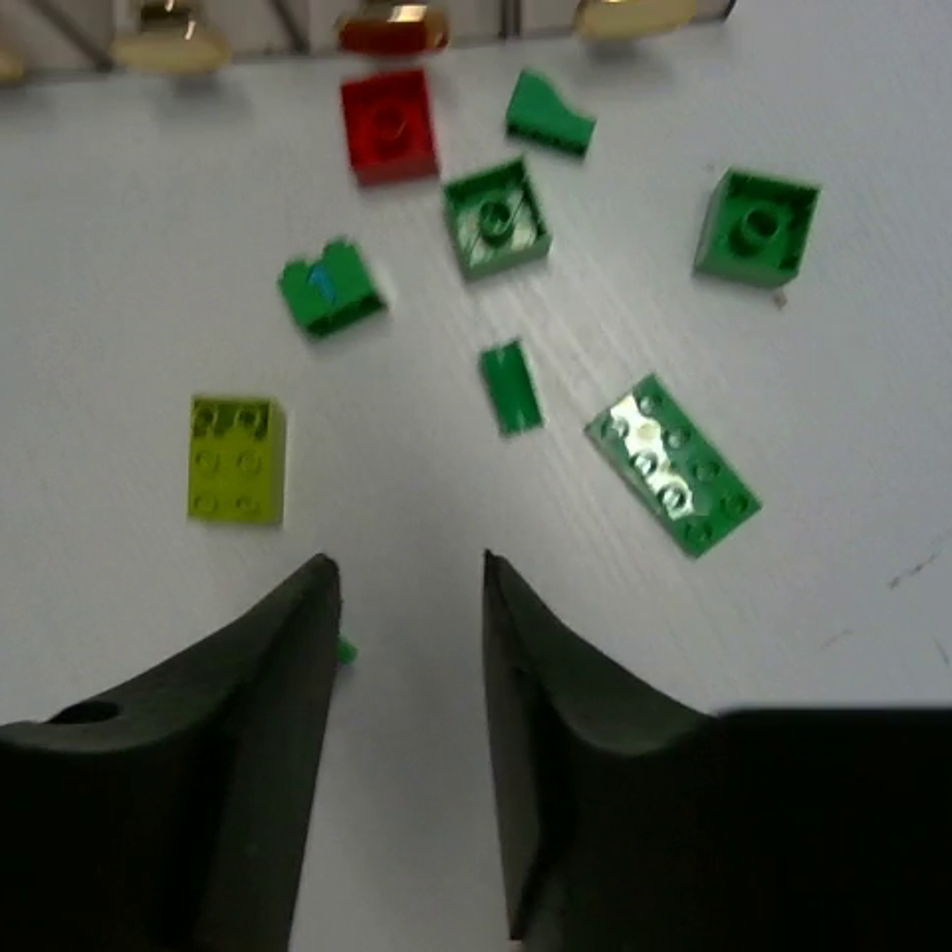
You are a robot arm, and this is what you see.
The lime brick near 238,457 measures 35 millimeters across.
Measured along its longest side, the flat green plate near 675,467 is about 62 millimeters.
Edge to edge, the flat green plate near 675,467 spans 32 millimeters.
